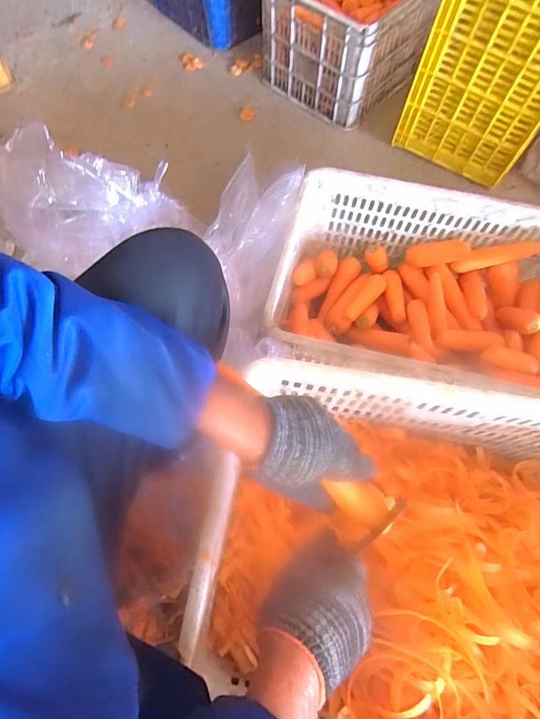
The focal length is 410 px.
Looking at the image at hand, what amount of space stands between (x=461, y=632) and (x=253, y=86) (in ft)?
4.52

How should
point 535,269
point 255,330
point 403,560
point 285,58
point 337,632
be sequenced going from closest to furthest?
point 337,632 → point 403,560 → point 255,330 → point 535,269 → point 285,58

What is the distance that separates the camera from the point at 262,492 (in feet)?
2.12

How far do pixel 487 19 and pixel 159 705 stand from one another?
45.14 inches

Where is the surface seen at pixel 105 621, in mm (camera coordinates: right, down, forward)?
(-117, 185, 288)

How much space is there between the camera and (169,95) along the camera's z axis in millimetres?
1191

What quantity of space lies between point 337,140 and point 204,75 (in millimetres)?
436

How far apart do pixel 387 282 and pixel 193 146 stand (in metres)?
0.65

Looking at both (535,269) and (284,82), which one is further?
(284,82)

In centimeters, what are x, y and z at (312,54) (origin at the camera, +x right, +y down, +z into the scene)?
(10.5, -77.6, 105.2)

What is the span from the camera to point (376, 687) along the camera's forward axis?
468 millimetres

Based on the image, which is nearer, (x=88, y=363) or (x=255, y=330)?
(x=88, y=363)

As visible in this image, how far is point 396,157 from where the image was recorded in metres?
1.15

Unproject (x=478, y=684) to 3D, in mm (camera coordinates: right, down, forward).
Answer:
(233, 367, 474)

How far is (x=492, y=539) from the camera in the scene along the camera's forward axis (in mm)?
628

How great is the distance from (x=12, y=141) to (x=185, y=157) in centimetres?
54.2

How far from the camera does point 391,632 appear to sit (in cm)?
48.2

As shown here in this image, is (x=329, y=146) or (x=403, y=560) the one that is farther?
(x=329, y=146)

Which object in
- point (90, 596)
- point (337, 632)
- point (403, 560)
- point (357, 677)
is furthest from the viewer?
point (403, 560)

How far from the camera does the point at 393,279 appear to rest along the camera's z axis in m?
0.86

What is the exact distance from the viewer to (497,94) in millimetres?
903

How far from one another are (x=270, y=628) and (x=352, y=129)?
1.22 metres

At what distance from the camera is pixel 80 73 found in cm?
121.9
